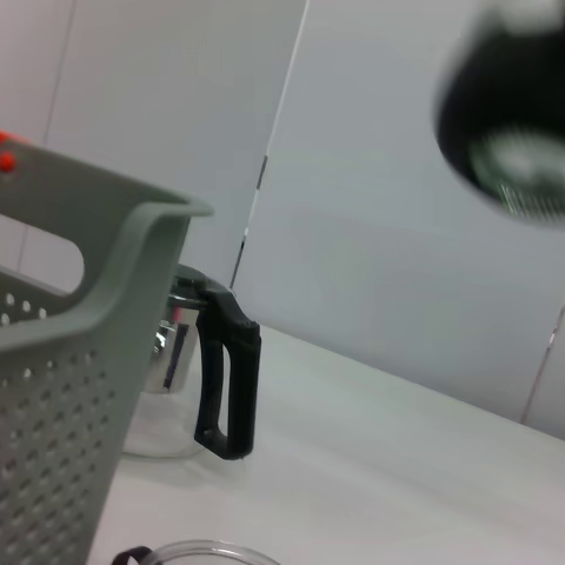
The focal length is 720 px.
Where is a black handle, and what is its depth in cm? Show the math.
Position in the image: (224, 326)
Endpoints: (226, 459), (229, 292)
Size in the image = √((229 - 226)² + (459 - 292)²) = 167 px
Actual size ≈ 11.0 cm
Distance from the camera = focal length × actual size / size in the image = 720 × 11.0 / 167 = 47.4 cm
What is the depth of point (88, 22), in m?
0.551
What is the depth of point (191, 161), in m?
0.742
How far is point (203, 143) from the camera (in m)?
0.750
